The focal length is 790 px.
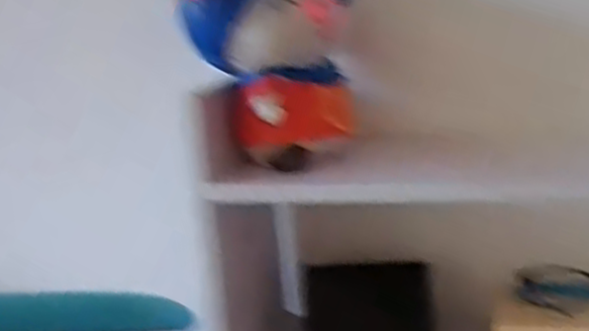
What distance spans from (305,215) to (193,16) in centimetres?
20.4

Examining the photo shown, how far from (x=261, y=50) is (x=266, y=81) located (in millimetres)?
23

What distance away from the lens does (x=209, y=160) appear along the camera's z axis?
56.5cm

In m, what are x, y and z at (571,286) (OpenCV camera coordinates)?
(0.216, 0.094, 0.620)

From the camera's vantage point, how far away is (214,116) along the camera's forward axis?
1.840ft

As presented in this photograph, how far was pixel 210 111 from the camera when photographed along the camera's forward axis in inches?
21.94

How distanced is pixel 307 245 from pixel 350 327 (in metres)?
0.079

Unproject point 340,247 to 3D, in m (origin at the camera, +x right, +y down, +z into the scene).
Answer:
(0.040, 0.070, 0.688)

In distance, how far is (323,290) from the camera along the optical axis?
65.5cm

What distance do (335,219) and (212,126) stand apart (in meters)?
0.170

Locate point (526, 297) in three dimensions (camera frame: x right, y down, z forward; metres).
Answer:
(0.185, 0.104, 0.633)

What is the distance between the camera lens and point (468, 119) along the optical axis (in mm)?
772

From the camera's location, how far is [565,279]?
24.55 inches

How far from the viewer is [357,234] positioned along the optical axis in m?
0.683

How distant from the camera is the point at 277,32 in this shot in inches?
22.23

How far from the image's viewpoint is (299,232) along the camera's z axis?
0.691 meters
